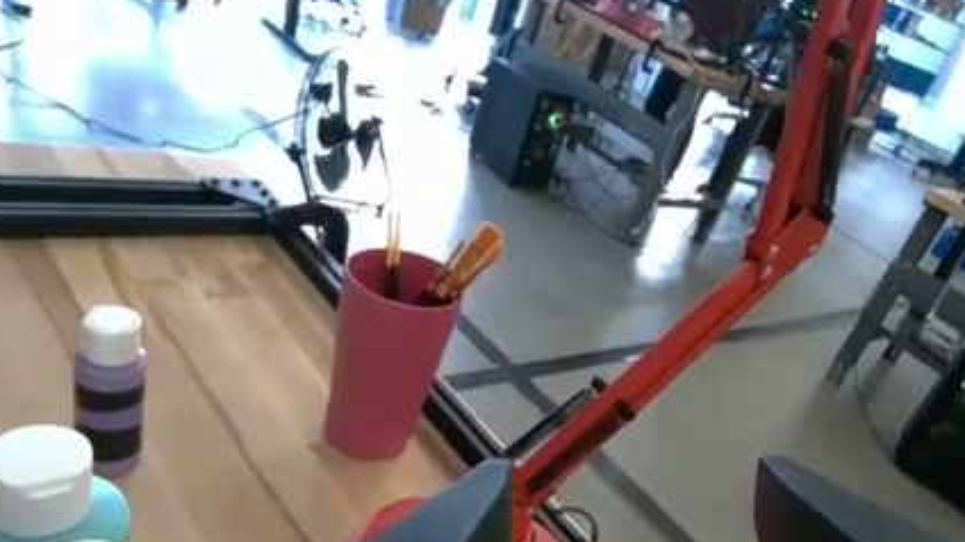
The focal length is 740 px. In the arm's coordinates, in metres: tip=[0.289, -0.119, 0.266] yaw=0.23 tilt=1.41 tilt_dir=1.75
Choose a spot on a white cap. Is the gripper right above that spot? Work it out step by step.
White cap: pixel (35, 456)
Where the gripper would land: below the image
Error right in the image ~ -0.146 m
Error up in the image ~ 0.089 m
Image right, in the arm's axes = (cos(yaw), sin(yaw)) = (cos(0.23), sin(0.23)) = (0.974, 0.228)
Image up, in the arm's axes = (-sin(yaw), cos(yaw)) = (-0.228, 0.974)
Move = error right * image right + error up * image up = -0.146 * (0.974, 0.228) + 0.089 * (-0.228, 0.974) = (-0.162, 0.053) m
Goal = tip + move = (0.289, -0.119) + (-0.162, 0.053) = (0.127, -0.066) m
Distance to move = sqrt((-0.162)**2 + 0.053**2) = 0.170 m
Lined up (within 0.02 m)? 0.170 >= 0.02, so no
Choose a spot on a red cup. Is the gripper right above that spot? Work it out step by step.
Red cup: pixel (394, 333)
Where the gripper would land: below the image
Error right in the image ~ -0.077 m
Error up in the image ~ 0.316 m
Image right, in the arm's axes = (cos(yaw), sin(yaw)) = (cos(0.23), sin(0.23)) = (0.974, 0.228)
Image up, in the arm's axes = (-sin(yaw), cos(yaw)) = (-0.228, 0.974)
Move = error right * image right + error up * image up = -0.077 * (0.974, 0.228) + 0.316 * (-0.228, 0.974) = (-0.147, 0.290) m
Goal = tip + move = (0.289, -0.119) + (-0.147, 0.290) = (0.142, 0.171) m
Distance to move = sqrt((-0.147)**2 + 0.290**2) = 0.325 m
Lined up (within 0.02 m)? 0.325 >= 0.02, so no
